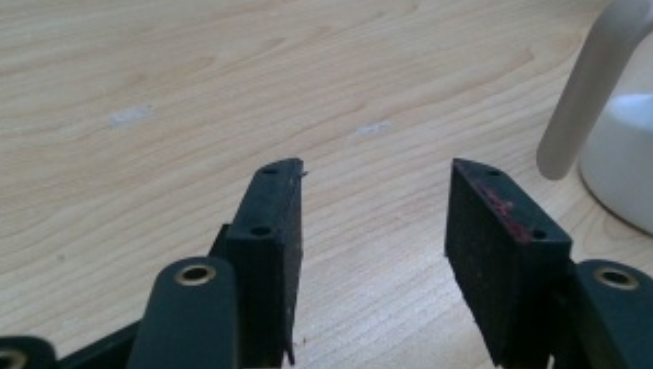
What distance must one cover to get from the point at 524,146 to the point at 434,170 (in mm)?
51

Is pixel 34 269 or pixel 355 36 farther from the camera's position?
pixel 355 36

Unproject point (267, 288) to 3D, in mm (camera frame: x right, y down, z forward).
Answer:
(-9, 16, 74)

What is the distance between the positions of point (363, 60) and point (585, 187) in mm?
148

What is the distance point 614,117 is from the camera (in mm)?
191

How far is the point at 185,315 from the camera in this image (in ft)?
0.200

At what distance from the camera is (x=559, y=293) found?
0.240 feet

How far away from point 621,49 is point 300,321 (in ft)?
0.443

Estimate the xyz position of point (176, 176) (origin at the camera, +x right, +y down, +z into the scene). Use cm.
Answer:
(-6.7, -0.4, 21.4)

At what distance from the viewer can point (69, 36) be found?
314 millimetres

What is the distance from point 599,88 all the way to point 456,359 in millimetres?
101

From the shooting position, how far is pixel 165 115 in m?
0.248

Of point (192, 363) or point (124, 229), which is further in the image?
point (124, 229)

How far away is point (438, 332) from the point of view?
0.159m

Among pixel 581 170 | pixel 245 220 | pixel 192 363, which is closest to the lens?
pixel 192 363

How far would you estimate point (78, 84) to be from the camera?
270mm

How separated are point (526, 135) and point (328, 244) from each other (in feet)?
0.409

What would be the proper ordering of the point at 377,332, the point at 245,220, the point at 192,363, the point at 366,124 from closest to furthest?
1. the point at 192,363
2. the point at 245,220
3. the point at 377,332
4. the point at 366,124

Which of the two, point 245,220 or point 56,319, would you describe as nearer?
point 245,220

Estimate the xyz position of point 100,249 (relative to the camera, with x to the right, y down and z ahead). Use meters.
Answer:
(-0.086, 0.025, 0.183)

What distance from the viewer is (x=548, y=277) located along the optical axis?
0.239ft

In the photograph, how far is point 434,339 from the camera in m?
0.157

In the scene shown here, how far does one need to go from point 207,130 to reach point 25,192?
84 mm
